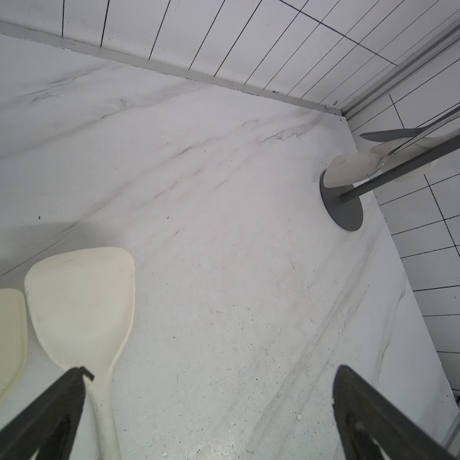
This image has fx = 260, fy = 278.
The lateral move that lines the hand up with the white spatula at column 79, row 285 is 11 centimetres to the left.
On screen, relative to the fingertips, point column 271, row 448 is lower.
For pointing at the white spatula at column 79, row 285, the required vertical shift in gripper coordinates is down.
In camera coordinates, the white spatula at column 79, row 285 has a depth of 23 centimetres.
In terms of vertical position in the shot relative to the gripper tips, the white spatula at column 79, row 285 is further up.
